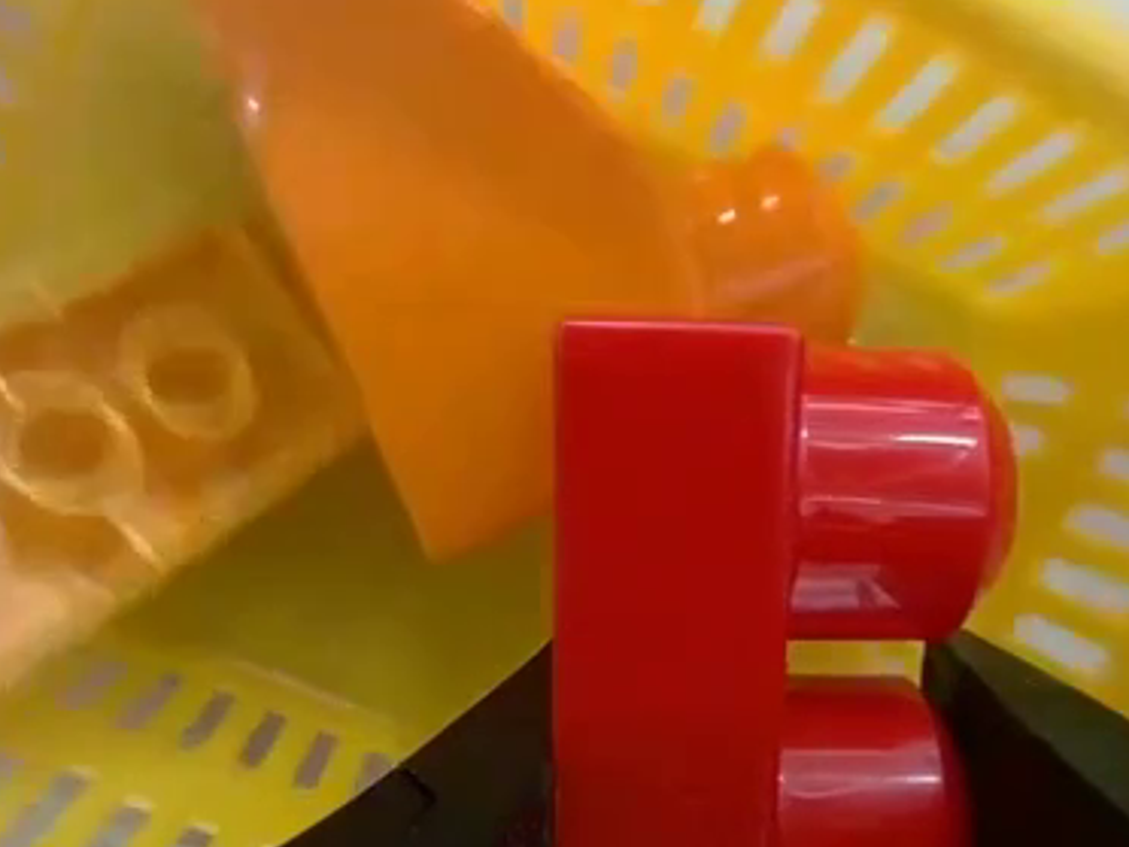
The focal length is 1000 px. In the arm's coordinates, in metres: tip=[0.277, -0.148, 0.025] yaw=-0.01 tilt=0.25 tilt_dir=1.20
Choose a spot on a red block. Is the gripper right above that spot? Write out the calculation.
Red block: pixel (748, 681)
Going straight down, the gripper lands at: (776, 691)
Offset right in the image ≈ -0.008 m
Offset up in the image ≈ 0.010 m
Image right, in the arm's axes = (cos(yaw), sin(yaw)) = (cos(-0.01), sin(-0.01)) = (1.000, -0.010)
Image up, in the arm's axes = (-sin(yaw), cos(yaw)) = (0.010, 1.000)
Move = offset right · image right + offset up · image up = -0.008 · (1.000, -0.010) + 0.010 · (0.010, 1.000) = (-0.008, 0.010) m
Goal = tip + move = (0.277, -0.148) + (-0.008, 0.010) = (0.269, -0.138) m
Length of the move = √((-0.008)² + 0.010²) = 0.013 m
Lined up (within 0.02 m)? 0.013 < 0.02, so yes
